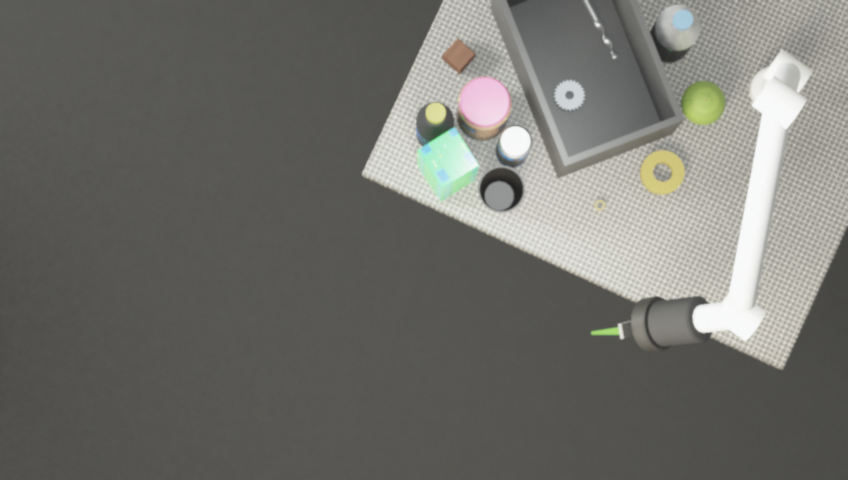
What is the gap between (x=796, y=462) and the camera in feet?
14.055

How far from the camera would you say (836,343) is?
4.304 m

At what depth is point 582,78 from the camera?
11.767 ft

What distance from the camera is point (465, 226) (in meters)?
4.321

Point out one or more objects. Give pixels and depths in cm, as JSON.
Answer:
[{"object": "bottle", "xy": [433, 122], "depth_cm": 335.5}]

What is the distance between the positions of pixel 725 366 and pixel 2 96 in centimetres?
151.4

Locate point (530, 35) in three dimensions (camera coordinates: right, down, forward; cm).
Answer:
(17.4, -33.3, 359.2)

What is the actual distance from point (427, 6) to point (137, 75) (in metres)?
0.588

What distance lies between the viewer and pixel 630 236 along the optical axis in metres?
3.567

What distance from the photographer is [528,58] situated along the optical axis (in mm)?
3420

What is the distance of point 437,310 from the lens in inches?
169.56

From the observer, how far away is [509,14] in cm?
342.6

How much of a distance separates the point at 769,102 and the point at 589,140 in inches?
21.05

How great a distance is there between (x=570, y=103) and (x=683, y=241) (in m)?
0.289

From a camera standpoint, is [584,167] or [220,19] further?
[220,19]

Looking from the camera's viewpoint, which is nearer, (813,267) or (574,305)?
(813,267)

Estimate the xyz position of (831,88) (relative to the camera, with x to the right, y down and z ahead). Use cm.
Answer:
(66.4, -24.7, 359.0)

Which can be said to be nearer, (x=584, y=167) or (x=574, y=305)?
(x=584, y=167)
